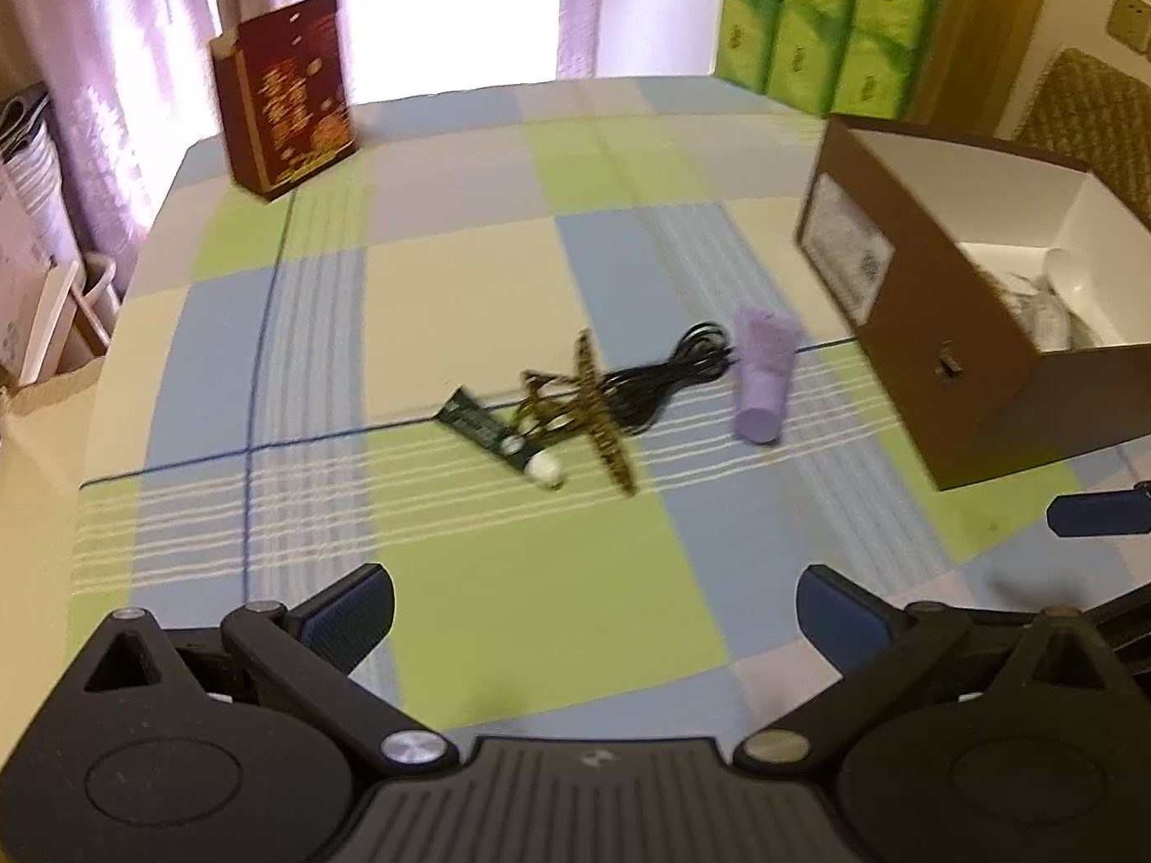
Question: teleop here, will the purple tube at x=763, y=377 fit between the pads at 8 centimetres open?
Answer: Yes.

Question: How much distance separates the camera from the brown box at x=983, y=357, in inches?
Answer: 11.0 inches, roughly.

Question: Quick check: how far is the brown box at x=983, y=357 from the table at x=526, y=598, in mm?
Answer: Somewhere around 263 millimetres.

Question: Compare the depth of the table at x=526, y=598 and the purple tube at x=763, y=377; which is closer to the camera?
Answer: It's the table.

